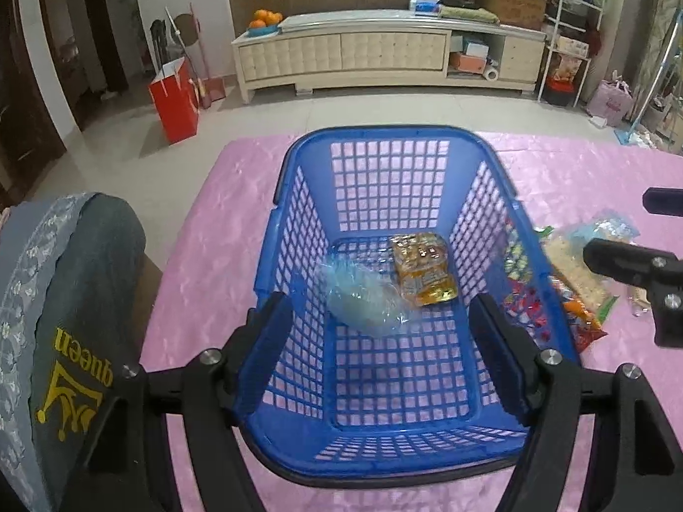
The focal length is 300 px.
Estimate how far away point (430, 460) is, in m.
0.099
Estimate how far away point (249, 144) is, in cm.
48.5
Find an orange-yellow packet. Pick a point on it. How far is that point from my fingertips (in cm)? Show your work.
Where the fingertips would meet: at (378, 293), depth ≈ 13.1 cm
Orange-yellow packet: at (421, 271), depth ≈ 31.1 cm
Ahead = object depth - fingertip depth = 31.1 - 13.1 = 18.0 cm
Right of the fingertips ≈ 4.4 cm
Down from the fingertips ≈ 2.4 cm
Total distance = sqrt(ahead^2 + right^2 + down^2) = sqrt(18.0^2 + 4.4^2 + 2.4^2) = 18.7 cm
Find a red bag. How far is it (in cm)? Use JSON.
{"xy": [174, 108], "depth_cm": 118.7}
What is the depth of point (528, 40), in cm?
134.7
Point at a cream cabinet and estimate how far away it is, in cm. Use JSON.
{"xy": [384, 54], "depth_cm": 142.1}
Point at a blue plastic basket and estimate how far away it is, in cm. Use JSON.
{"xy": [305, 200], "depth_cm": 27.0}
